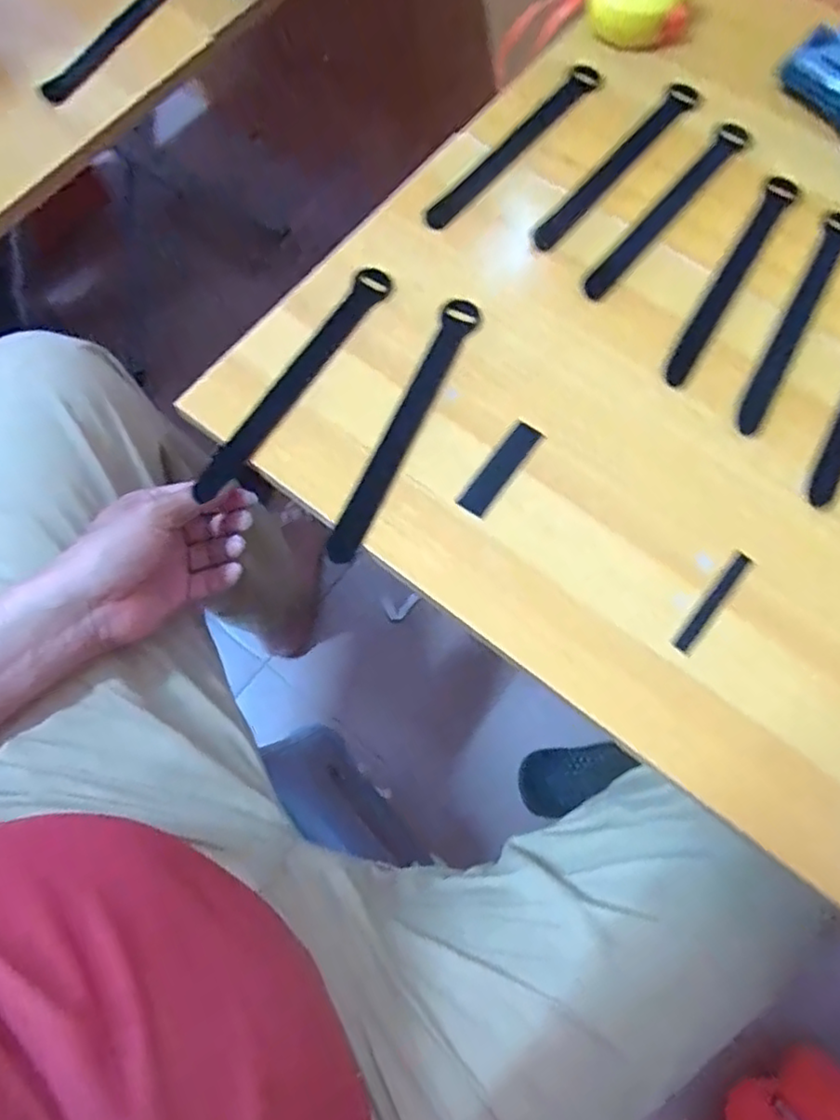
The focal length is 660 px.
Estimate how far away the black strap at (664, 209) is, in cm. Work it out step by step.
Endpoints: (741, 127), (584, 293)
Real span ≈ 16.2 cm
Span in the image = √((741 − 584)² + (293 − 127)²) = 228 px
Distance = focal length × real span / span in the image = 660 × 16.2 / 228 = 46.9 cm
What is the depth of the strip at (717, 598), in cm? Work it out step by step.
Endpoints: (746, 556), (678, 650)
Real span ≈ 6.6 cm
Span in the image = √((746 − 678)² + (650 − 556)²) = 116 px
Distance = focal length × real span / span in the image = 660 × 6.6 / 116 = 37.6 cm
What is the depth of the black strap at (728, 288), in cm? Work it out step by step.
Endpoints: (788, 179), (666, 381)
Real span ≈ 16.0 cm
Span in the image = √((788 − 666)² + (381 − 179)²) = 236 px
Distance = focal length × real span / span in the image = 660 × 16.0 / 236 = 44.7 cm
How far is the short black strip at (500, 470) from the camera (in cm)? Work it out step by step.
Endpoints: (532, 427), (467, 512)
Real span ≈ 6.5 cm
Span in the image = √((532 − 467)² + (512 − 427)²) = 107 px
Distance = focal length × real span / span in the image = 660 × 6.5 / 107 = 40.1 cm
